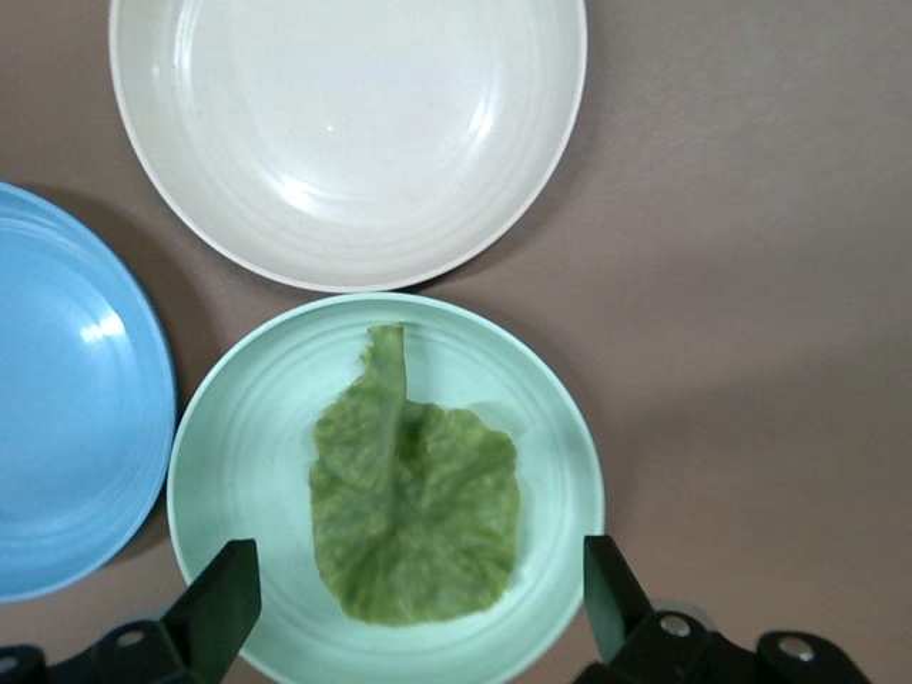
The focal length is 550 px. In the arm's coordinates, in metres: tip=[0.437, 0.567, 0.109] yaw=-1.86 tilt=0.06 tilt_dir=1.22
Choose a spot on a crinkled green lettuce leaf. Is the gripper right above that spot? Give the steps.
Crinkled green lettuce leaf: pixel (413, 480)
Spot straight below the gripper: (446, 452)
Gap right in the image: about -0.015 m
Gap up in the image: about -0.014 m
Image right, in the arm's axes = (cos(yaw), sin(yaw)) = (cos(-1.86), sin(-1.86)) = (-0.285, -0.958)
Image up, in the arm's axes = (-sin(yaw), cos(yaw)) = (0.958, -0.285)
Move = gap right * image right + gap up * image up = -0.015 * (-0.285, -0.958) + (-0.014) * (0.958, -0.285) = (-0.009, 0.018) m
Target = tip + move = (0.437, 0.567) + (-0.009, 0.018) = (0.428, 0.585) m
Length of the move = sqrt((-0.009)^2 + 0.018^2) = 0.02012 m
Lined up (within 0.02 m)? 0.02012 >= 0.02, so no
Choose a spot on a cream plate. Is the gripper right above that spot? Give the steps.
Cream plate: pixel (349, 146)
Spot straight below the gripper: (446, 452)
Gap right in the image: about -0.042 m
Gap up in the image: about 0.139 m
Image right, in the arm's axes = (cos(yaw), sin(yaw)) = (cos(-1.86), sin(-1.86)) = (-0.285, -0.958)
Image up, in the arm's axes = (-sin(yaw), cos(yaw)) = (0.958, -0.285)
Move = gap right * image right + gap up * image up = -0.042 * (-0.285, -0.958) + 0.139 * (0.958, -0.285) = (0.145, 0.001) m
Target = tip + move = (0.437, 0.567) + (0.145, 0.001) = (0.582, 0.568) m
Length of the move = sqrt(0.145^2 + 0.001^2) = 0.145 m
Lined up (within 0.02 m)? 0.145 >= 0.02, so no
